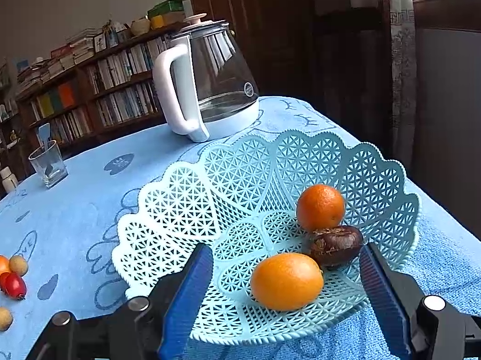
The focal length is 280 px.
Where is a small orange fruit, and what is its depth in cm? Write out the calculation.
Location: (285, 281)
Opposite edges: (250, 281), (323, 281)
Size in pixels = 323 − 250 = 73 px
True size ≈ 4.3 cm
Depth = focal length × true size ÷ size in pixels = 280 × 4.3 ÷ 73 = 16.5 cm
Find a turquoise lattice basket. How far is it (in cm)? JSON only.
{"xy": [234, 200], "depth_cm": 27.0}
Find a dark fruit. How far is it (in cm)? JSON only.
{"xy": [331, 247], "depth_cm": 17.4}
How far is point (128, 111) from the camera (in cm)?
171.8
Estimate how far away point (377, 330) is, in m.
0.142
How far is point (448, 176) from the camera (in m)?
0.877
